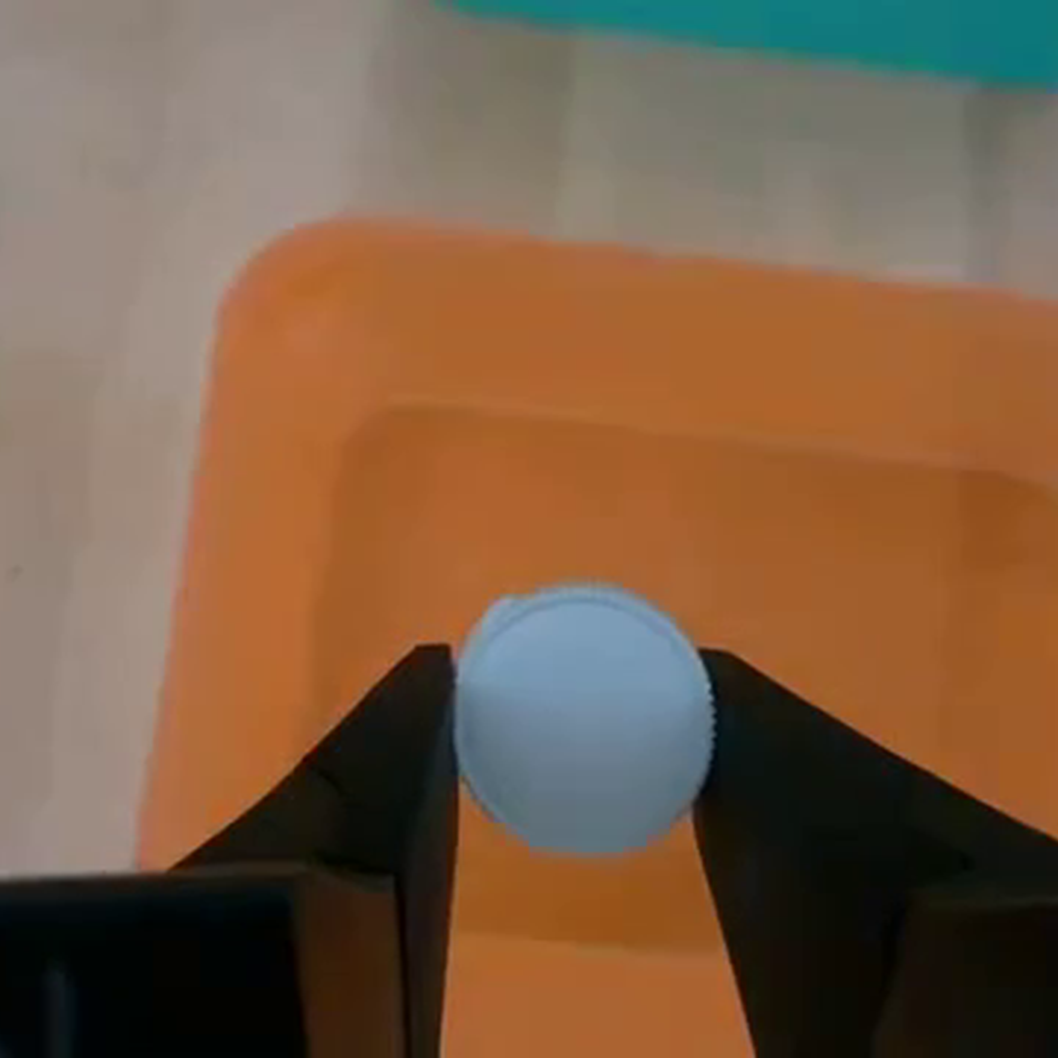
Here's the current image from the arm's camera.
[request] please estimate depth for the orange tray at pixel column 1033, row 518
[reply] 8.4in
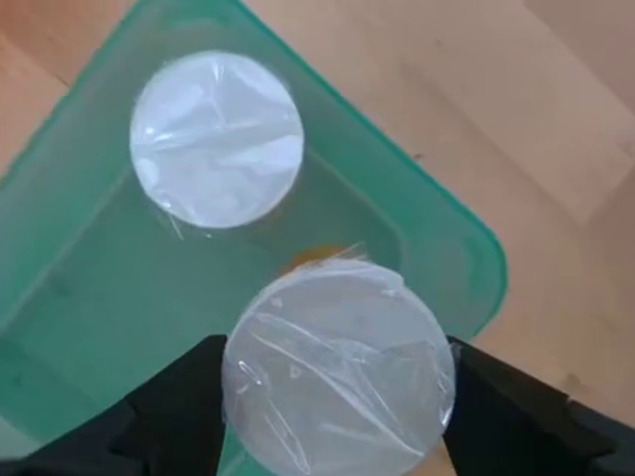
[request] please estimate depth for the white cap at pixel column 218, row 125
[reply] 4.9in
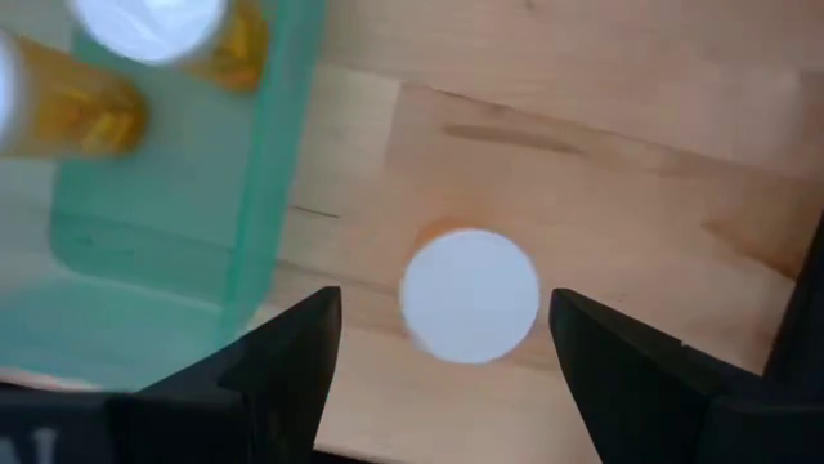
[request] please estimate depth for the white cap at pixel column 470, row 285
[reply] 5.3in
